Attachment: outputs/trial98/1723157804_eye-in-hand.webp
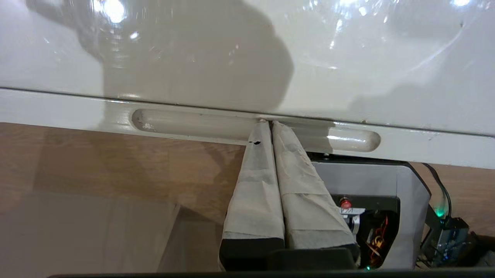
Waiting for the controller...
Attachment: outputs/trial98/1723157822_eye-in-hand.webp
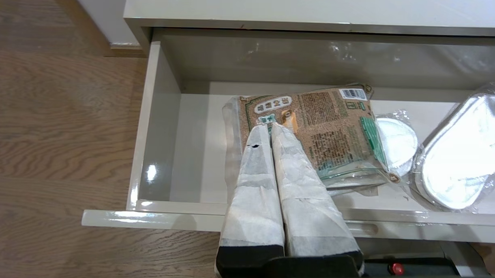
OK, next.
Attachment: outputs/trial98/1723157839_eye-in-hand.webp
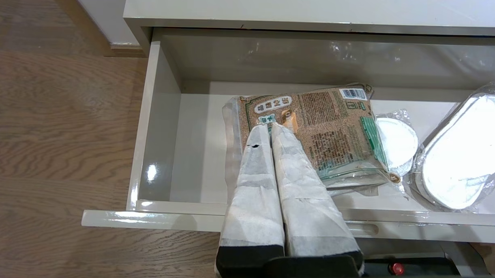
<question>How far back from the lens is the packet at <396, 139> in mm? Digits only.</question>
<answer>512</answer>
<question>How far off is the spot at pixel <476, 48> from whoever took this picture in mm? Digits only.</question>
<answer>429</answer>
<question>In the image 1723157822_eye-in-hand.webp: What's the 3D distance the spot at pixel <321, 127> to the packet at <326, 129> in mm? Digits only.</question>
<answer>11</answer>
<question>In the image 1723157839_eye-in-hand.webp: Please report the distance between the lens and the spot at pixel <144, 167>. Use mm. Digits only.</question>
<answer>385</answer>
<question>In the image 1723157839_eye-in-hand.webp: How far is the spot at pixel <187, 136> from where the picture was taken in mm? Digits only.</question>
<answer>551</answer>
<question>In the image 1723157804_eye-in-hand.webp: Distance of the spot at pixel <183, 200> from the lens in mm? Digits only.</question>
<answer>922</answer>
